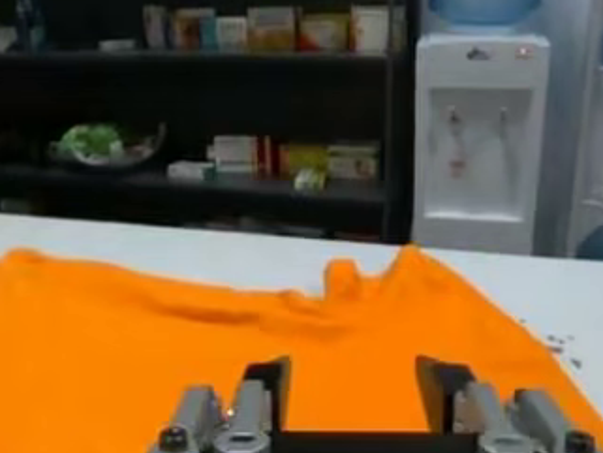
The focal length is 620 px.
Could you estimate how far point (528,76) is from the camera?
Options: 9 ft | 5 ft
5 ft
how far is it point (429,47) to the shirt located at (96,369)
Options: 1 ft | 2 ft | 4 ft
4 ft
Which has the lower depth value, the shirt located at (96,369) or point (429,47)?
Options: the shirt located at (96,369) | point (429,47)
the shirt located at (96,369)
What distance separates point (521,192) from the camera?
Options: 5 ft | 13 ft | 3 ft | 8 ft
5 ft
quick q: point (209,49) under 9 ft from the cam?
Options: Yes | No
Yes
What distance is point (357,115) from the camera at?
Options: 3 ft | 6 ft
6 ft
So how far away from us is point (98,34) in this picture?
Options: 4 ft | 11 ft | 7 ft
7 ft
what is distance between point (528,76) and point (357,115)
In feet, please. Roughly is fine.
2 ft.
